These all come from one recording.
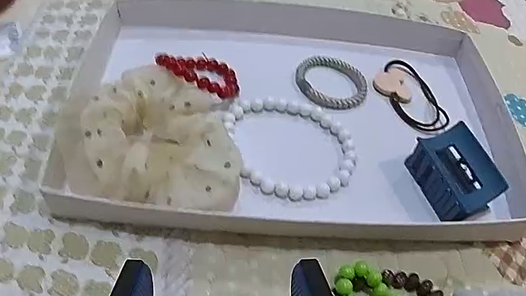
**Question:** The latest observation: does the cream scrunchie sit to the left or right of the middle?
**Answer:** left

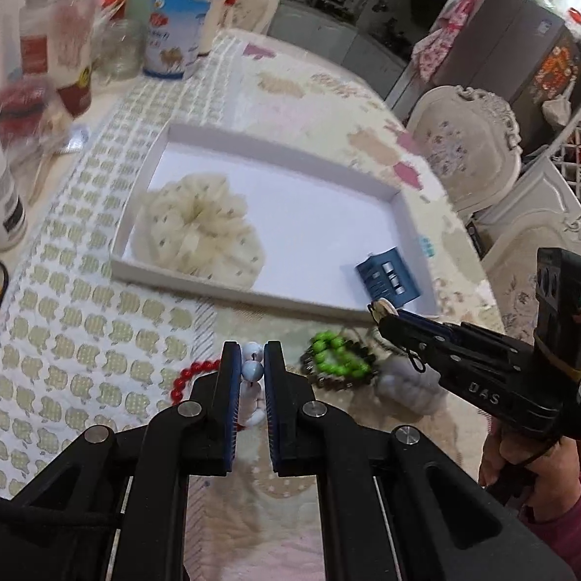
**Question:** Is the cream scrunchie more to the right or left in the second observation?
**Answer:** left

